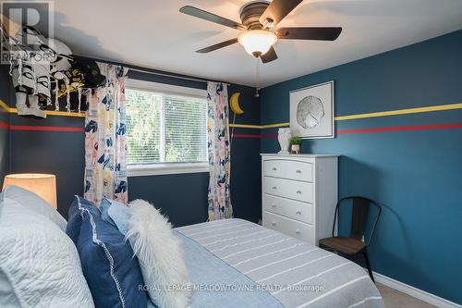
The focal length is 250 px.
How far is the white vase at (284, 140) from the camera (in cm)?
366.2
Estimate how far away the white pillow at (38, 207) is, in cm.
133.0
